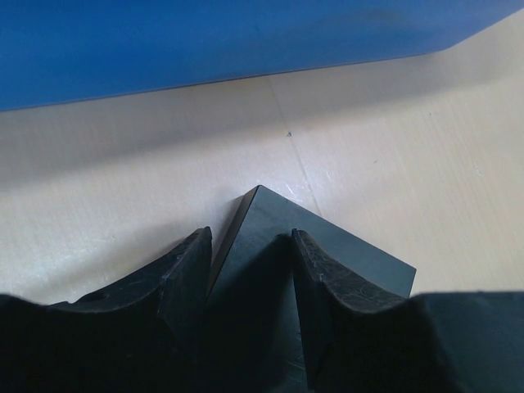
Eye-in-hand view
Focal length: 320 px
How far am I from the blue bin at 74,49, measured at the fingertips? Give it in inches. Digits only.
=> 3.8
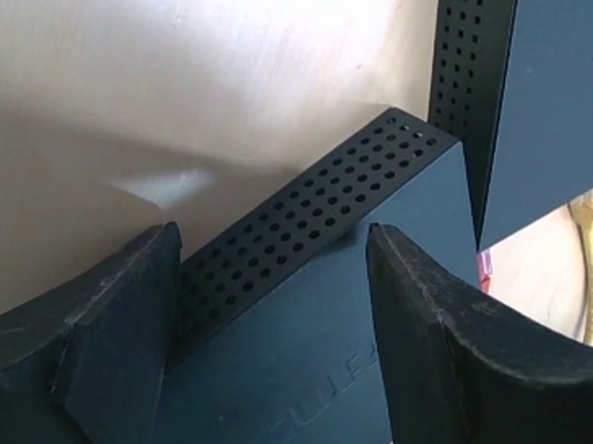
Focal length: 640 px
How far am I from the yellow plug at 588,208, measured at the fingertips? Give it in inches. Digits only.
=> 7.2
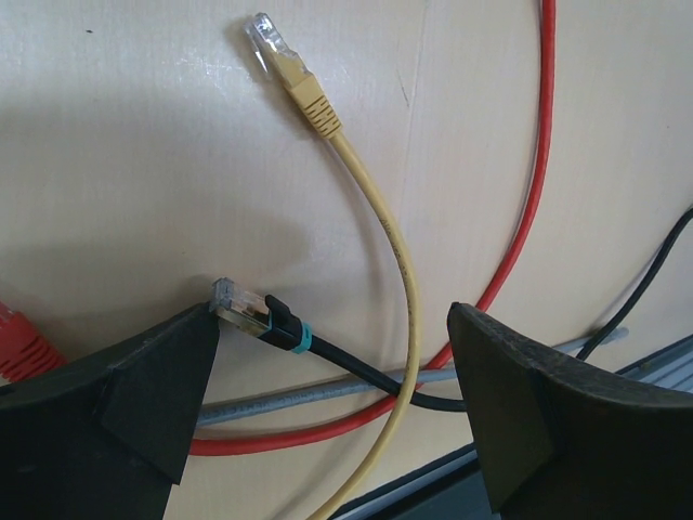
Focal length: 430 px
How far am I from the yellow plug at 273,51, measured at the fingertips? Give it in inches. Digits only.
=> 3.5
